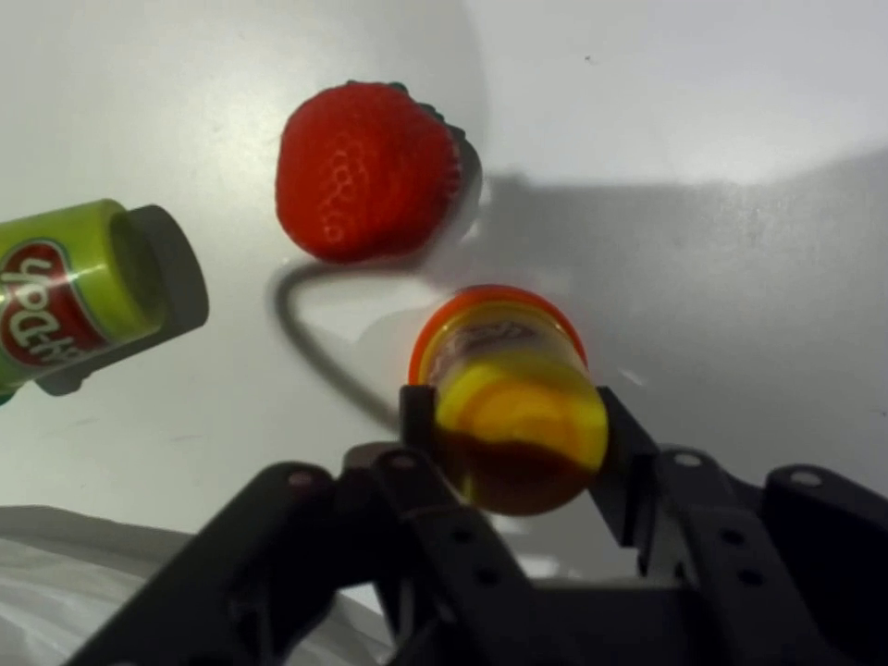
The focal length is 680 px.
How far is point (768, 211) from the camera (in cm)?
18.6
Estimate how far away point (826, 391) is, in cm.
19.6
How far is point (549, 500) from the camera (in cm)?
14.5
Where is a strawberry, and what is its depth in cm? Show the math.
Location: (366, 183)
Opposite edges: (277, 172), (460, 172)
Size in pixels = 460 − 277 = 183 px
Real size ≈ 4.4 cm
Depth = focal length × real size ÷ size in pixels = 680 × 4.4 ÷ 183 = 16.3 cm
